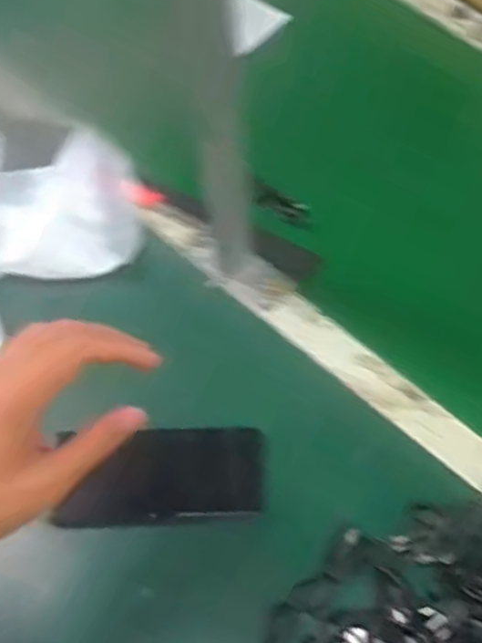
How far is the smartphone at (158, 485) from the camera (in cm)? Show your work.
Edges: (52, 513), (263, 501)
Physical size across the view ~ 15.8 cm
Size in the image = sqrt((263 - 52)**2 + (513 - 501)**2) = 211 px
Focal length ~ 730 px
Depth = focal length * physical size / size in the image = 730 * 15.8 / 211 = 54.7 cm
